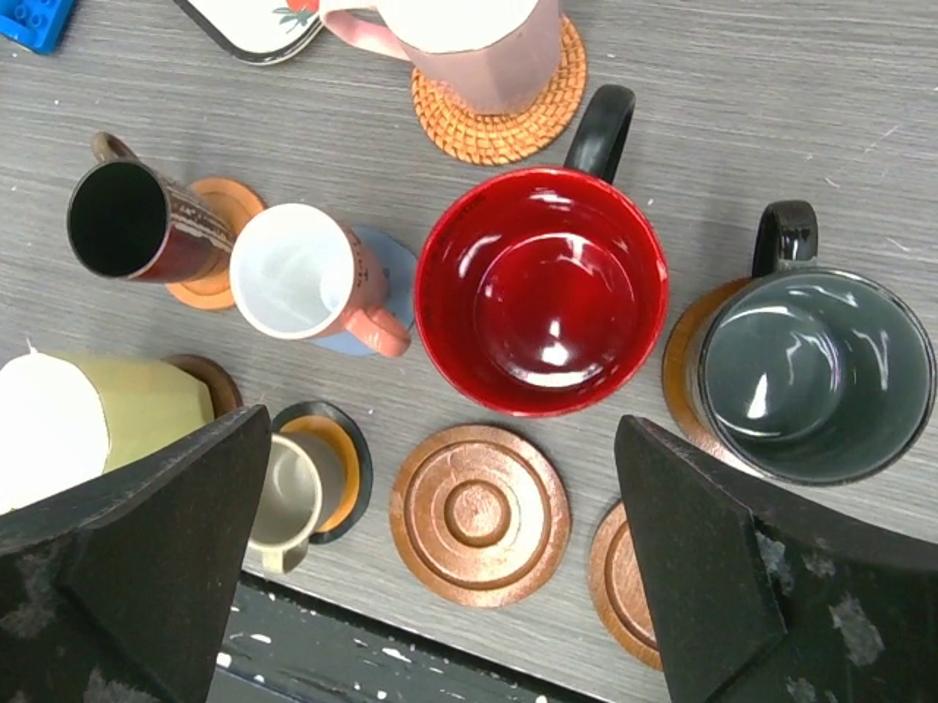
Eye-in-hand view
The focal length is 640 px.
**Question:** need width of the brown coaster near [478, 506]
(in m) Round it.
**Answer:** The true width of the brown coaster near [478, 506] is 0.11 meters.

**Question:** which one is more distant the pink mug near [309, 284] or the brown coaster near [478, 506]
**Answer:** For the pink mug near [309, 284] versus the brown coaster near [478, 506], the deeper object is the brown coaster.

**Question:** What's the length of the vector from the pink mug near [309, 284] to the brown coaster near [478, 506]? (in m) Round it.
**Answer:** The Euclidean distance from the pink mug near [309, 284] to the brown coaster near [478, 506] measures 0.17 meters.

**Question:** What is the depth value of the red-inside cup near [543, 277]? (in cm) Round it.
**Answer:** Measured from the camera, the red-inside cup near [543, 277] is 36 centimeters away.

